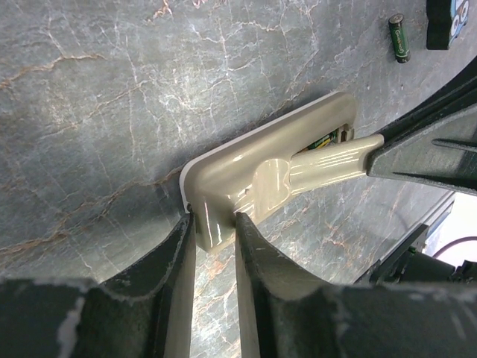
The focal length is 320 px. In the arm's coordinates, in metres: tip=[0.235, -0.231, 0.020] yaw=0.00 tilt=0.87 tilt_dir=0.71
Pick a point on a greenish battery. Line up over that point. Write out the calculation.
Greenish battery: at (396, 29)
Where the gripper would land: (214, 220)
Gap right in the image ~ 0.190 m
Gap up in the image ~ 0.090 m
Image right, in the arm's axes = (cos(yaw), sin(yaw)) = (cos(0.00), sin(0.00)) = (1.000, 0.000)
Image up, in the arm's axes = (-sin(yaw), cos(yaw)) = (0.000, 1.000)
Move = gap right * image right + gap up * image up = 0.190 * (1.000, 0.000) + 0.090 * (0.000, 1.000) = (0.190, 0.090) m
Goal = tip + move = (0.235, -0.231) + (0.190, 0.090) = (0.425, -0.141) m
Distance to move = sqrt(0.190**2 + 0.090**2) = 0.210 m
Lined up to begin with (within 0.02 m)? 0.210 >= 0.02, so no
